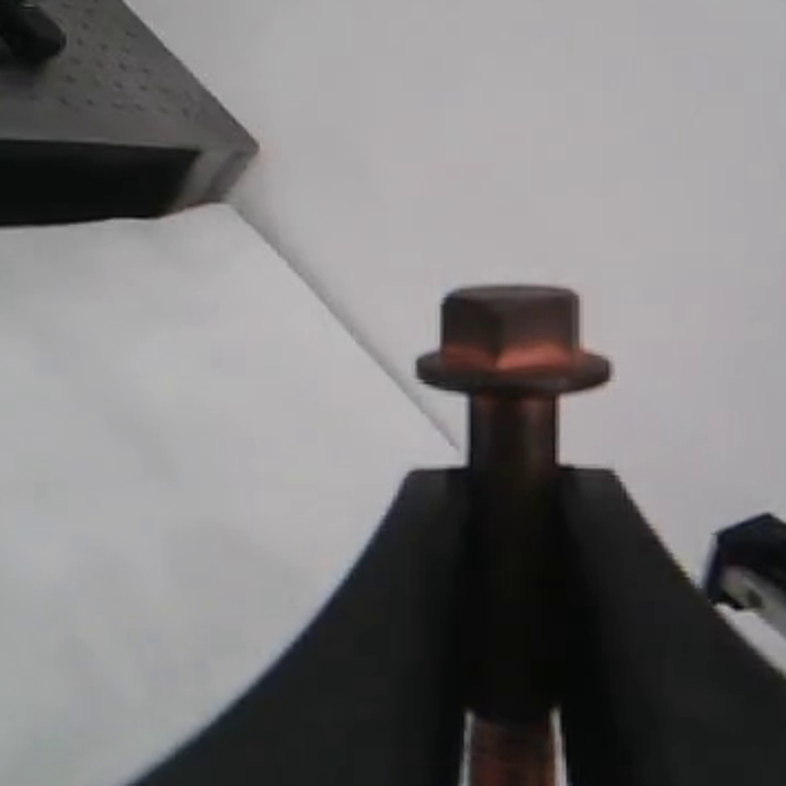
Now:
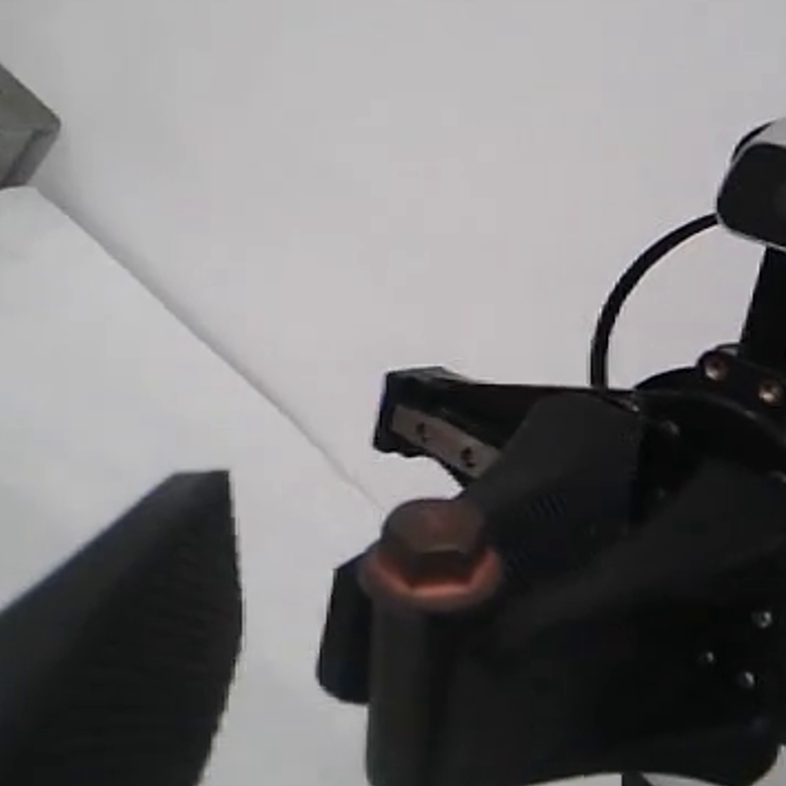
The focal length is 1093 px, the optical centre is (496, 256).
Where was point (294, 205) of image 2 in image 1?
[468, 234]
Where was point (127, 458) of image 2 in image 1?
[301, 467]
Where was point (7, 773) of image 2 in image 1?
on the gripper
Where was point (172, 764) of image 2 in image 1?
on the gripper
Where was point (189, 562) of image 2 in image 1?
on the gripper
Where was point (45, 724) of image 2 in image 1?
on the gripper
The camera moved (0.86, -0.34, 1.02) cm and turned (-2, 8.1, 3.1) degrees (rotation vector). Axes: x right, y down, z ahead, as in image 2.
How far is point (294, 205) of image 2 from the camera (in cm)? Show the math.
In image 1: (468, 234)
Lens distortion: small
With the camera's turn undone = (468, 234) rotated by (2, -8.1, -3.1) degrees = (309, 201)
Parallax in x = 309 - 294 = 15 px
Pixels from centre = 309 - 496 = -187 px
Depth = (focal length * move right - pixels from centre * move ahead) / parallax = (1093 * 0.86 - (-187) * 1.02) / 15 = (939.98 - (-190.74)) / 15 = 1130.72 / 15 = 75.4 cm
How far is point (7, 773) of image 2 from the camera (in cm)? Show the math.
In image 1: it moves with the camera, so can't triangulate
Estimated depth ~ 6.6 cm
